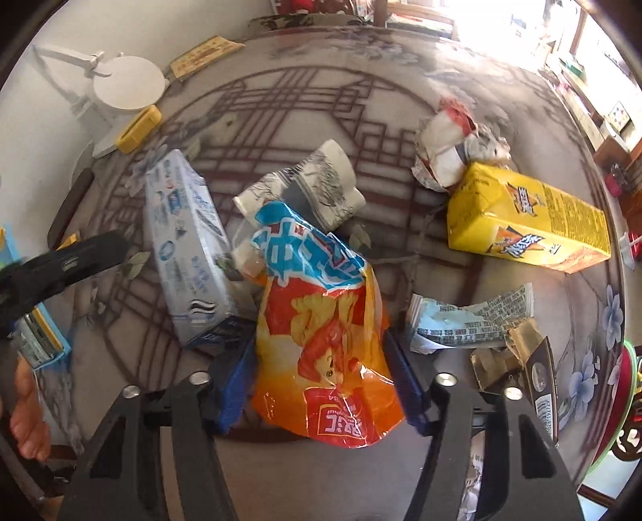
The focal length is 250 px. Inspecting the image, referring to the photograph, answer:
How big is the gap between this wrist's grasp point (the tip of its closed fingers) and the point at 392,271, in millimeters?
65

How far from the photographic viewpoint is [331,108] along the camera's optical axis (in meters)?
0.217

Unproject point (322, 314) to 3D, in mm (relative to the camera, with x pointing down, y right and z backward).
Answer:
(17, 0, -96)

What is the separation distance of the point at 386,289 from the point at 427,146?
9.4 cm

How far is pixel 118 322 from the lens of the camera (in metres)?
0.178

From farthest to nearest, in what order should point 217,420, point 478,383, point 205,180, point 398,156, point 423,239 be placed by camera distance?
point 205,180 > point 398,156 > point 423,239 > point 478,383 > point 217,420

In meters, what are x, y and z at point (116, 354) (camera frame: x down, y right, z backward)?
(0.083, -0.201, -0.168)

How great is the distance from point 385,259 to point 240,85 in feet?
1.051

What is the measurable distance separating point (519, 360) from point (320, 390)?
0.109 metres

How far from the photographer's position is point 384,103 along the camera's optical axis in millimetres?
212

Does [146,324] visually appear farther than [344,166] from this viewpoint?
Yes

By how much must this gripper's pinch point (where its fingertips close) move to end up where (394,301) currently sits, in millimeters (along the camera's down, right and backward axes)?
(-16, 46, -23)

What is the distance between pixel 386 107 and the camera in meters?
0.209

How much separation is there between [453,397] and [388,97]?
0.911 feet

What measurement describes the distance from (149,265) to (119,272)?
53 mm

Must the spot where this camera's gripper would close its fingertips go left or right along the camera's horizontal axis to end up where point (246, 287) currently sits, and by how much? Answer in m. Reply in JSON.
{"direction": "left", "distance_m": 0.044}

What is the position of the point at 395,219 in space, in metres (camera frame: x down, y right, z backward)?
(-0.036, 0.054, -0.170)

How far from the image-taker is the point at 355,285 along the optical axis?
10.5 centimetres

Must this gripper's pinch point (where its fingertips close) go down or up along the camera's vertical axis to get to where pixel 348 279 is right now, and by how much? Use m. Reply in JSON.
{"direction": "up", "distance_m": 0.032}

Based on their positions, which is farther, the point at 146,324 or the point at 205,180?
the point at 205,180

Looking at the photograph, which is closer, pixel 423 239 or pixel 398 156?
pixel 423 239

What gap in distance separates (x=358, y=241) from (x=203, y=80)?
0.414 m

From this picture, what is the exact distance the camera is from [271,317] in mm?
98

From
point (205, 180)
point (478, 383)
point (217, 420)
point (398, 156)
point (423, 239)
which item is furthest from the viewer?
point (205, 180)

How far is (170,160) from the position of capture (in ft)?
0.503

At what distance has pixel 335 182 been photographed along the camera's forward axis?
0.427 ft

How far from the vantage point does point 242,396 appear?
3.20 inches
